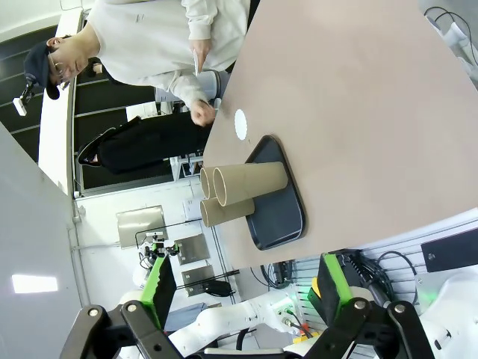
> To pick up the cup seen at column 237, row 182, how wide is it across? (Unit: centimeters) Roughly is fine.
7 cm
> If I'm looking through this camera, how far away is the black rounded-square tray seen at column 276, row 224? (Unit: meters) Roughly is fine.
0.72 m
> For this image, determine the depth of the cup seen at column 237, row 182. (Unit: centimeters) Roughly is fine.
56 cm
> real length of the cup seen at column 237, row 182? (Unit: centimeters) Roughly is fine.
17 cm
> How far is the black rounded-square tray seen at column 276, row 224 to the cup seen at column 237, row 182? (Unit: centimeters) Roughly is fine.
21 cm
